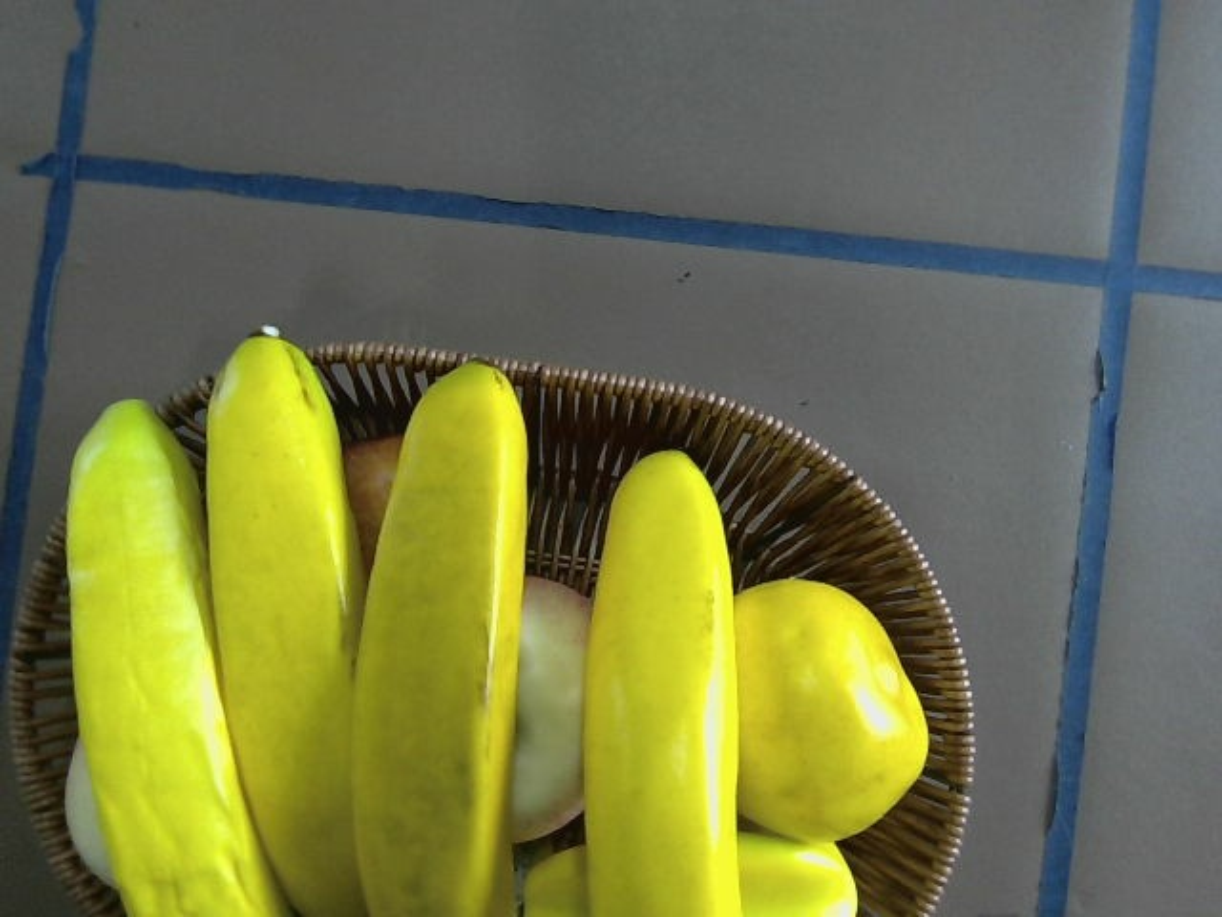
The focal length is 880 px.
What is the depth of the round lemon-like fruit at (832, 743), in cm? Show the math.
Actual size ≈ 7.2 cm
Opposite edges: (829, 586), (835, 840)
Apparent size = √((835 − 829)² + (840 − 586)²) = 254 px
Distance = focal length × actual size ÷ apparent size = 880 × 7.2 ÷ 254 = 24.9 cm
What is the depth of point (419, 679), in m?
0.22
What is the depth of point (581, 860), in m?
0.26
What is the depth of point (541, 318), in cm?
33.1
